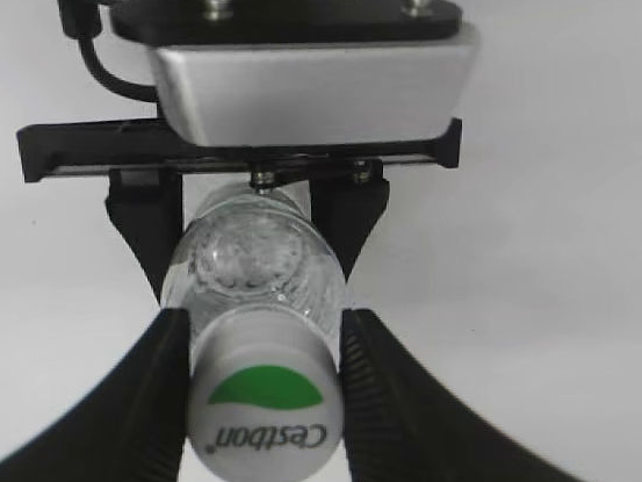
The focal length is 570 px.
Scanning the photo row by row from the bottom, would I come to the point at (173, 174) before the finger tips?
No.
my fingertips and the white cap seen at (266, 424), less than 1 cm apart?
No.
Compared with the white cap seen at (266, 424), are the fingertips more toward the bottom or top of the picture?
Top.
